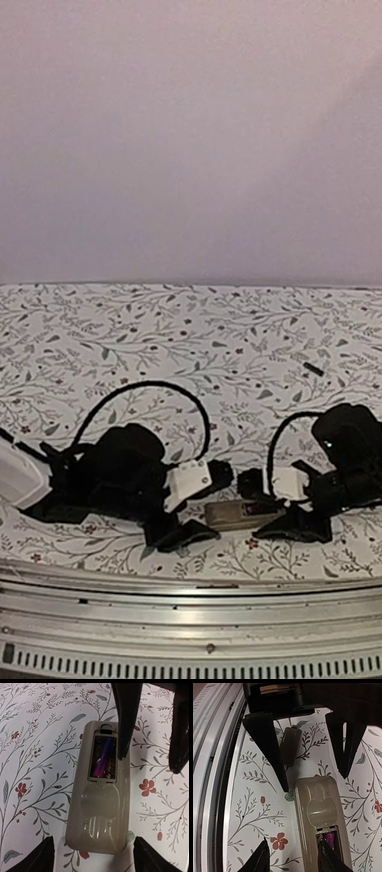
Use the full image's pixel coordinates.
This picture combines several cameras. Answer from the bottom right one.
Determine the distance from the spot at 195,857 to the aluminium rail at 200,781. About 9.7 centimeters, straight-line.
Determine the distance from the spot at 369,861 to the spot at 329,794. About 10.1 centimeters, straight-line.
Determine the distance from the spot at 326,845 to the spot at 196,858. About 14.9 centimeters, straight-line.
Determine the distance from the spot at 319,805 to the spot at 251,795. About 7.6 centimeters, straight-line.
